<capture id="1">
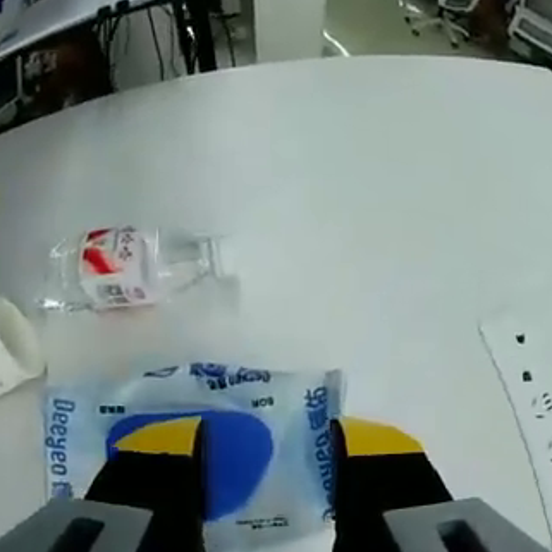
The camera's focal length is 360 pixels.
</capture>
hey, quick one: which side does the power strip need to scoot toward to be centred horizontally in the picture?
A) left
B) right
A)
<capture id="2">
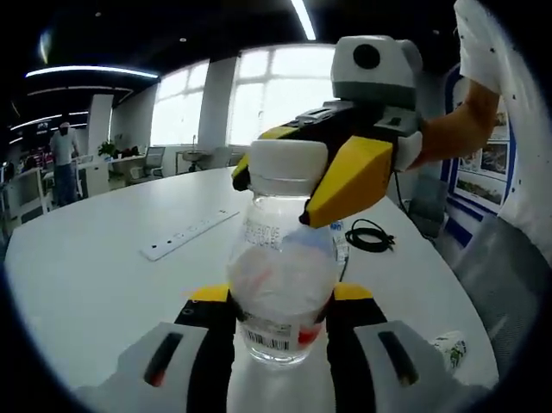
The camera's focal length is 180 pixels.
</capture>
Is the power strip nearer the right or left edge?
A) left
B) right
A)
